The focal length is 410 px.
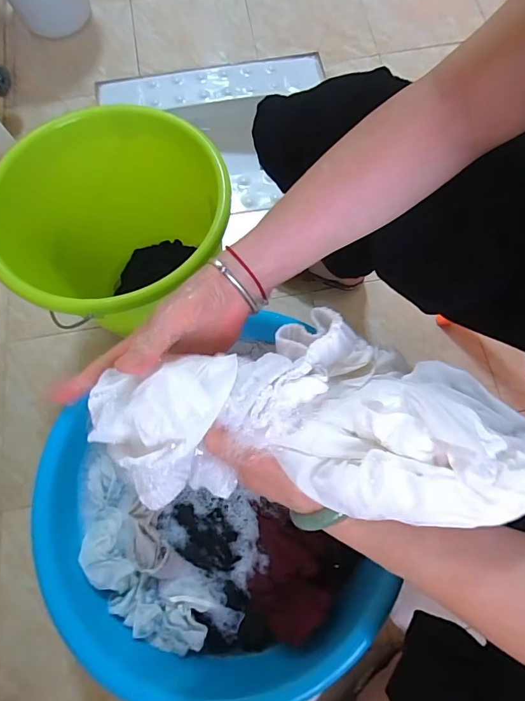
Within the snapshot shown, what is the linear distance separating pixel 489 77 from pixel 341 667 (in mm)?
613

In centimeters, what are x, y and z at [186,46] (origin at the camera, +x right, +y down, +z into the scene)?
(-18.2, -74.6, 93.5)

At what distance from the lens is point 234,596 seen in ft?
1.922

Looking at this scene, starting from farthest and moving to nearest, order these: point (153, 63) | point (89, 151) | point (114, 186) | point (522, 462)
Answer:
point (153, 63), point (114, 186), point (89, 151), point (522, 462)

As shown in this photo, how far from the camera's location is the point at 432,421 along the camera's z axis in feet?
0.770

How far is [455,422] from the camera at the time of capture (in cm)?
23.2

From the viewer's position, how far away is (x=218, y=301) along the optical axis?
327 millimetres

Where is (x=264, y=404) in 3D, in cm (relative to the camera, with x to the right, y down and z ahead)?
(0.2, 3.4, 28.2)

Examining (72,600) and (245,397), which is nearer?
(245,397)

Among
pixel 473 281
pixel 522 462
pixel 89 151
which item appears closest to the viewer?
pixel 522 462

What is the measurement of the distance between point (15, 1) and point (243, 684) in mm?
1337

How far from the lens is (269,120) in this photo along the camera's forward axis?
39.3 centimetres

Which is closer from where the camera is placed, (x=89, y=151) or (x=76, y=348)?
(x=89, y=151)

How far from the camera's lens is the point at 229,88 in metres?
0.946

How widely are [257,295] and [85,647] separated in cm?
47.6

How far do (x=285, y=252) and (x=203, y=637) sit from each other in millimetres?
530

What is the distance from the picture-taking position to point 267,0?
3.408 ft

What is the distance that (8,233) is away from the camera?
61.8cm

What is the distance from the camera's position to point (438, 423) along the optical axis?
233 mm

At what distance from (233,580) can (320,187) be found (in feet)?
1.749

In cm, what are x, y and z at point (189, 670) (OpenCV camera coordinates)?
(-8.8, 39.1, 54.2)

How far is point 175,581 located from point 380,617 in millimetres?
273
